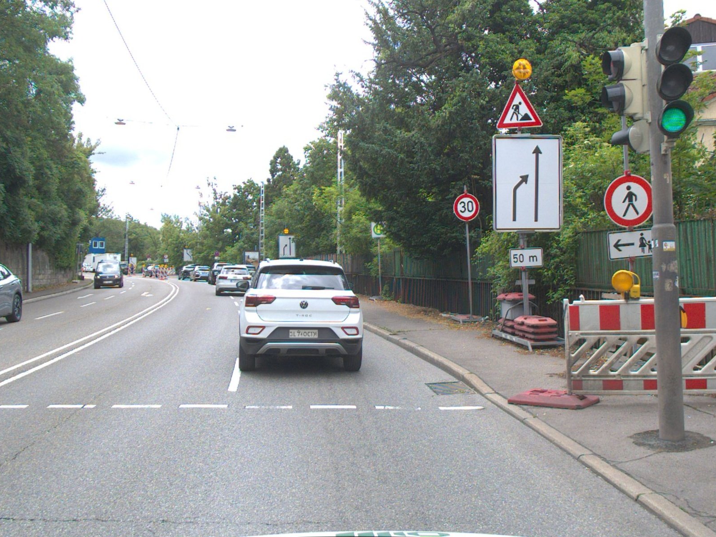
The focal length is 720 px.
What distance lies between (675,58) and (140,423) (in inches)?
222

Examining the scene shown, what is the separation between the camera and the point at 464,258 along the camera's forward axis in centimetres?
1916

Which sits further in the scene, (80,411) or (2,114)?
(2,114)

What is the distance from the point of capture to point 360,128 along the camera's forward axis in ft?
62.6

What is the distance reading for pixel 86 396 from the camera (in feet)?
27.0

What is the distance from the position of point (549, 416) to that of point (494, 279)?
28.6 feet

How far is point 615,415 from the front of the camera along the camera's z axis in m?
6.91

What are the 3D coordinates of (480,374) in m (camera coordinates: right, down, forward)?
(1.60, 1.32, 9.44)

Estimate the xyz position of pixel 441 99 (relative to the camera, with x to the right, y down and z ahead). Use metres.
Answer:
(2.21, -4.29, 19.22)

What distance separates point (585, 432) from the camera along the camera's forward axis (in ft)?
21.0

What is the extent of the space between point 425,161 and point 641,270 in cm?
770

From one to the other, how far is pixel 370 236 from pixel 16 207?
1499 cm

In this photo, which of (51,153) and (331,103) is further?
(51,153)

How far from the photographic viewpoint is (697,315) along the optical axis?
23.6 feet

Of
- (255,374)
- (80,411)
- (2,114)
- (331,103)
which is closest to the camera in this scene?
(80,411)

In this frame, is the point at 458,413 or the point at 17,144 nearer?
the point at 458,413

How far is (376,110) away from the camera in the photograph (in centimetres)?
2114

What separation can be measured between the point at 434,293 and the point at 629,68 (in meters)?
16.0

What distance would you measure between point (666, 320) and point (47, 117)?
1305 inches

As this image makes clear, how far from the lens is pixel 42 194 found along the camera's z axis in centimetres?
3734

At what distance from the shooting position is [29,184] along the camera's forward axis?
30289 millimetres

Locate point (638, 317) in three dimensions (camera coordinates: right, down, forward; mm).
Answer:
(2849, 474, 7351)

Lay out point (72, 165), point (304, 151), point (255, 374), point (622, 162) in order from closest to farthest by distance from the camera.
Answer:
point (255, 374)
point (622, 162)
point (72, 165)
point (304, 151)
